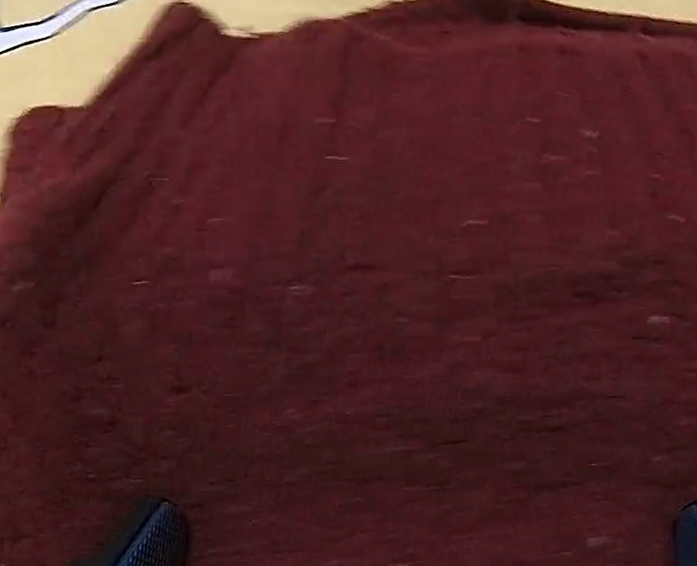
I want to know how far the spot at pixel (446, 433) is from the camera. [inches] Round it. Just the number.
Answer:
4
I want to know how far the spot at pixel (408, 377) is from the camera. [inches] Round it. Just the number.
Answer:
5
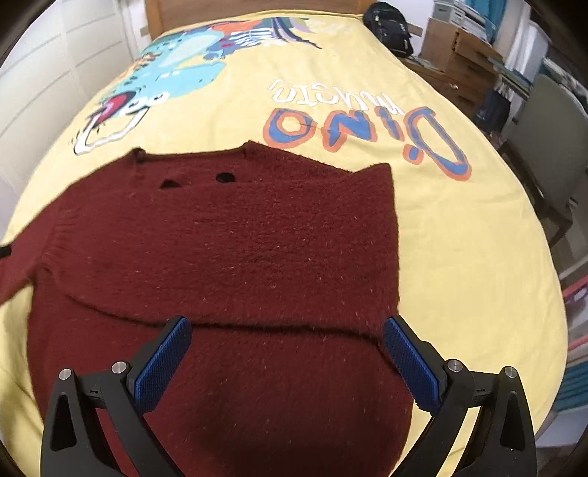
I want to know how far the spot at pixel (296, 351) is from the camera. [inches] Round it. Just the number.
Answer:
6
I want to know how far the spot at pixel (435, 137) is from the camera. [inches] Round it. Just the number.
Answer:
13
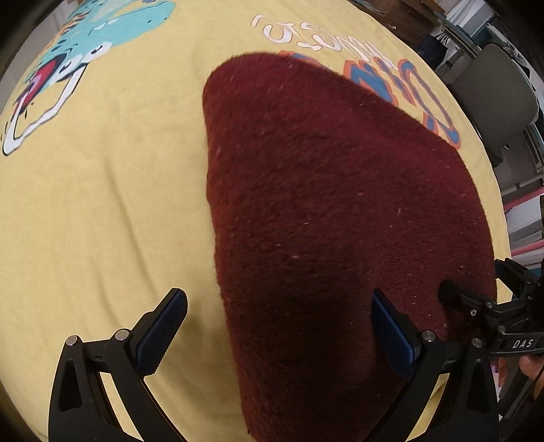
I want to know how far the spot at pixel (147, 200) is from the camera. [inches] Round it. Just the number.
Answer:
5
I want to know how far the spot at pixel (116, 210) is from the camera. [inches] Round it. Just the number.
Answer:
5
